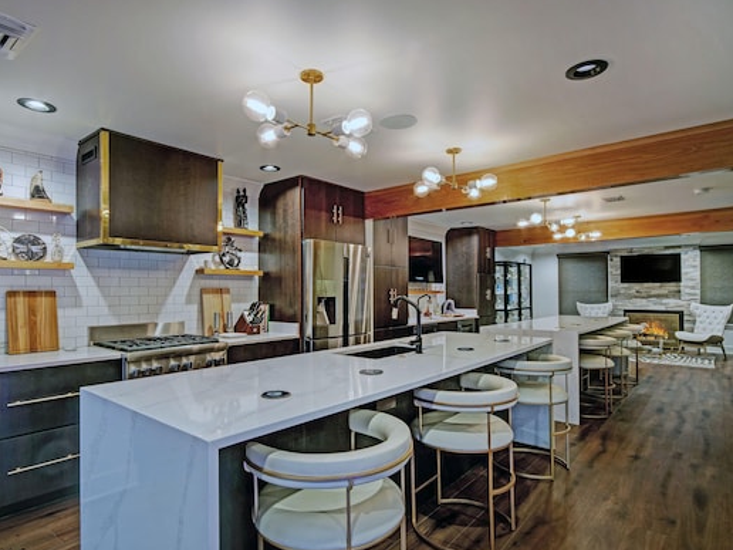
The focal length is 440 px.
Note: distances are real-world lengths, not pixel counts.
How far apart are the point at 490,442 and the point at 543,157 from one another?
2587mm

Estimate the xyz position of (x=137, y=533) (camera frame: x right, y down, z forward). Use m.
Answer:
(-0.79, 0.89, 1.48)

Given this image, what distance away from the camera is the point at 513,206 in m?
6.18

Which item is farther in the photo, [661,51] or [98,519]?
[661,51]

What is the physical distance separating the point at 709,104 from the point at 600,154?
82 centimetres

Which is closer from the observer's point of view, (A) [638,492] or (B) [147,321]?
(A) [638,492]

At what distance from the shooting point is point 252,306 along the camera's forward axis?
4.44 metres

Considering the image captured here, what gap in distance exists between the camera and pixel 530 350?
10.5ft

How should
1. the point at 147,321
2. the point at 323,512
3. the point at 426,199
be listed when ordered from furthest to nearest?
the point at 426,199 → the point at 147,321 → the point at 323,512

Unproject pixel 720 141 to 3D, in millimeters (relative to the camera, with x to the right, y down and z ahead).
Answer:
(2404, -904, 3028)

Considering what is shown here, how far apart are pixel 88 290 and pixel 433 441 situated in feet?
9.55

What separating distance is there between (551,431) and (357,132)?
2262 mm

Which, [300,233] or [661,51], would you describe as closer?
[661,51]

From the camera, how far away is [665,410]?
465 centimetres

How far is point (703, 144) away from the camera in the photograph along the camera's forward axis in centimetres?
309

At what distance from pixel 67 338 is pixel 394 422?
9.40 feet

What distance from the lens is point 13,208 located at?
310 cm

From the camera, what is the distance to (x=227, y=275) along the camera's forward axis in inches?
167

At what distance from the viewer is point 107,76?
233cm

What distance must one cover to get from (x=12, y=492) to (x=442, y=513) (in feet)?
8.17

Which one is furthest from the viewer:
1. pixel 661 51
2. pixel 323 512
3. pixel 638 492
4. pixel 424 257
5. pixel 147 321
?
pixel 424 257

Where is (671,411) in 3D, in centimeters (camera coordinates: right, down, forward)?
(317, 142, 459)

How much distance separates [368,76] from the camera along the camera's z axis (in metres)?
2.34
